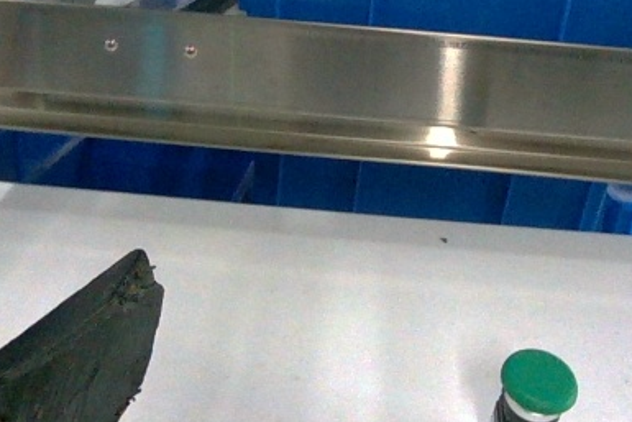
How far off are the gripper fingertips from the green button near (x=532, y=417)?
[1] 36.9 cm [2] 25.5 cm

[2]

